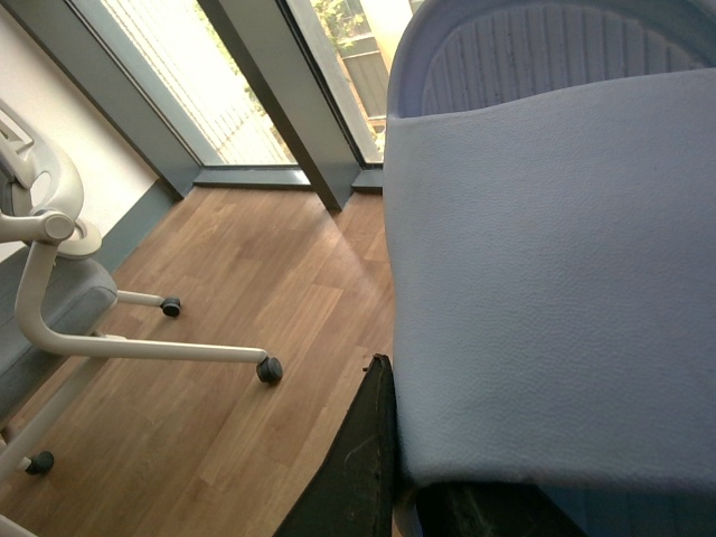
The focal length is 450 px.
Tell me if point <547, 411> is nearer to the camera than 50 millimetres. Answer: no
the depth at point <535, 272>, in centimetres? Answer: about 6.8 centimetres
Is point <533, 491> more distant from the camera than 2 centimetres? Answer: yes
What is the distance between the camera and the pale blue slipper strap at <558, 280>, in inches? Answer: about 2.6 inches
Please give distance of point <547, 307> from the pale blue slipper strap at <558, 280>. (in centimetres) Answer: about 0.4 centimetres
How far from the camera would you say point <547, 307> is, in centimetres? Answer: about 6.6 centimetres
